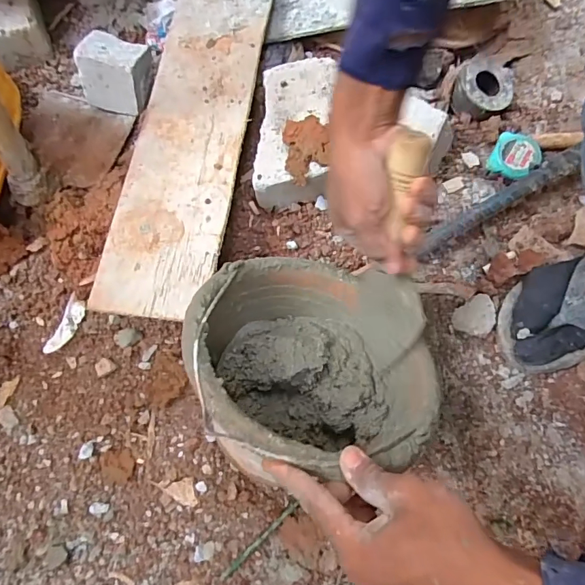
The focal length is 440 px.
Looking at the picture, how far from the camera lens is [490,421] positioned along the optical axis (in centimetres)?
52.6

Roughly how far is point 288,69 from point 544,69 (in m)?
0.389

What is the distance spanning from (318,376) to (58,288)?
1.330 feet

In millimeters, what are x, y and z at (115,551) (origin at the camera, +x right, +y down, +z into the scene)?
(-206, 301, 521)

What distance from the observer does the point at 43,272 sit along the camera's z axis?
64.3 cm

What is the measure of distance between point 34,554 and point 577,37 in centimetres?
102.6

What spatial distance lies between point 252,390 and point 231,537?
0.593ft

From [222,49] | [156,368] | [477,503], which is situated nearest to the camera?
[477,503]

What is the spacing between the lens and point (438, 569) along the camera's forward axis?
0.259 m

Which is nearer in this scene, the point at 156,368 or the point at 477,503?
the point at 477,503

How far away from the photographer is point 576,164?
0.543 metres

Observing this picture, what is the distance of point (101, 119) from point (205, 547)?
64.5 cm

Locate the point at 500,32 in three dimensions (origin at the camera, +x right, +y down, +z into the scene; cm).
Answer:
(31.5, -39.3, 64.7)

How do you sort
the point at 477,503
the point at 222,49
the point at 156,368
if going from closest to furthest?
the point at 477,503 < the point at 156,368 < the point at 222,49

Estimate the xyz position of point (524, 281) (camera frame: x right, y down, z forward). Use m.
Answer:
(0.290, -0.014, 0.539)

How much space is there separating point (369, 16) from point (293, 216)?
0.328m

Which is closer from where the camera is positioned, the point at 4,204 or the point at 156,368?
the point at 156,368

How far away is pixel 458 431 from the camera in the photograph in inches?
20.71

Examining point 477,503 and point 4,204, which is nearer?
point 477,503

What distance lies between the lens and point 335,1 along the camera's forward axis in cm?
65.4

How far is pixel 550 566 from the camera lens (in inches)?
9.87

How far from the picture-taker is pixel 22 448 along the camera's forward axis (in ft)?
1.894

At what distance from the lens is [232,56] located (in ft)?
2.065
